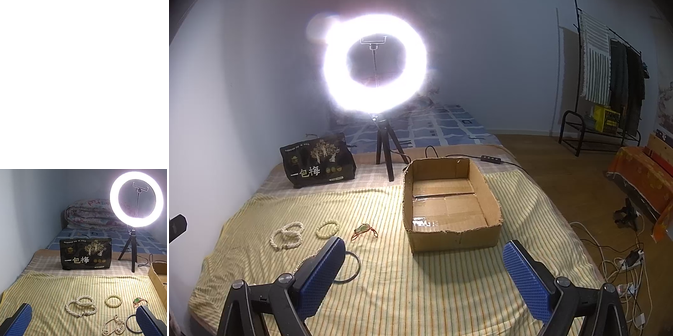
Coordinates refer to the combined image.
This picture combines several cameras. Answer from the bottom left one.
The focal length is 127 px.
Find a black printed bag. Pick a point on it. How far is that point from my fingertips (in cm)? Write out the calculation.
Where the fingertips would meet: at (82, 302), depth ≈ 13.1 cm
Black printed bag: at (86, 256), depth ≈ 58.6 cm
Ahead = object depth − fingertip depth = 58.6 − 13.1 = 45.5 cm
Right of the fingertips ≈ 1.7 cm
Down from the fingertips ≈ -9.3 cm
Total distance = √(ahead² + right² + down²) = √(45.5² + 1.7² + (-9.3)²) = 46.5 cm
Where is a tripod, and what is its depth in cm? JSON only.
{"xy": [133, 246], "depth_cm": 58.2}
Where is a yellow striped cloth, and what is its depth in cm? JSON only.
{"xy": [45, 295], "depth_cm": 44.7}
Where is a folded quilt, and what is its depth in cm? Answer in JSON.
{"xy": [90, 214], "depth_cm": 123.7}
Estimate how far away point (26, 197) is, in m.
0.542
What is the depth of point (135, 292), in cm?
46.6
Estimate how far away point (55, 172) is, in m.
0.877
